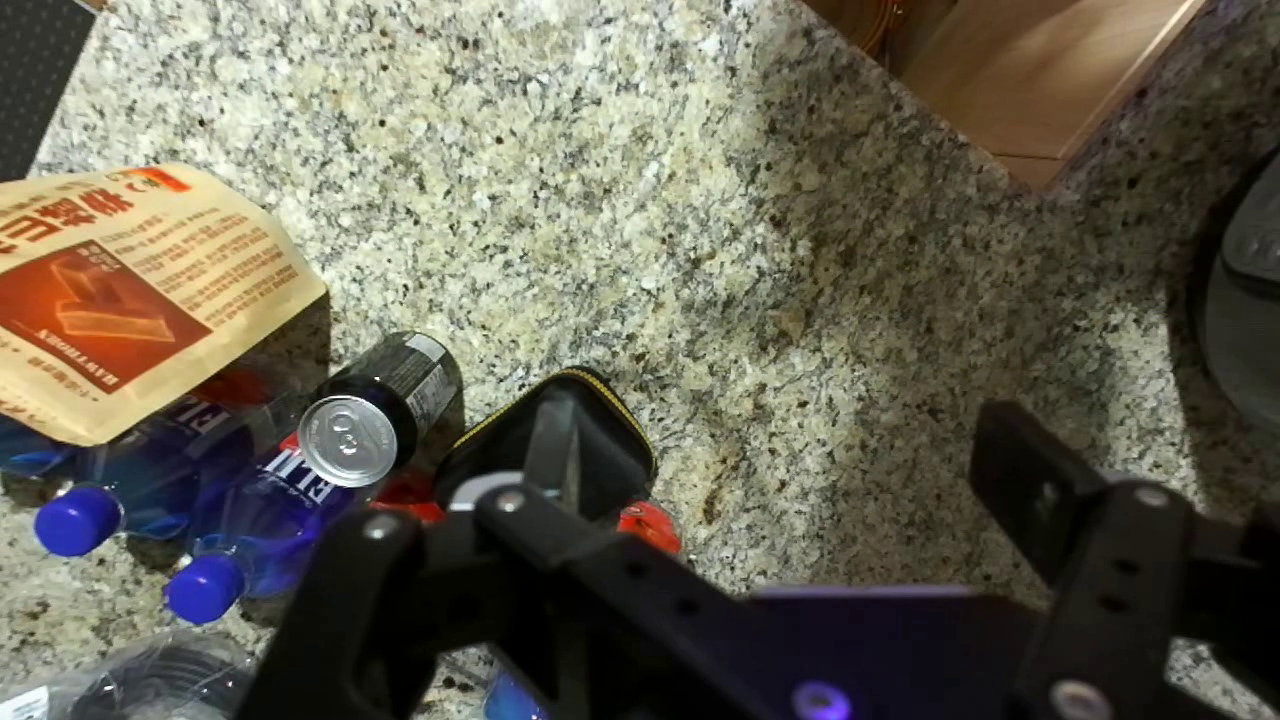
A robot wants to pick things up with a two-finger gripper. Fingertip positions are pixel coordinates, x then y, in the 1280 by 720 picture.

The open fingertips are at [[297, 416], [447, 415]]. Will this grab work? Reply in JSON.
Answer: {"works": true}

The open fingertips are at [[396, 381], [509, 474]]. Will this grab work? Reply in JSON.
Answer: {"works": false, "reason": "finger_hits_object"}

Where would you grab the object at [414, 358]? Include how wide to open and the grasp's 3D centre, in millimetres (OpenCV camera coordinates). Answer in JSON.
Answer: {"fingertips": [[314, 367], [427, 465]], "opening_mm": 85, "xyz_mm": [-159, 33, 429]}

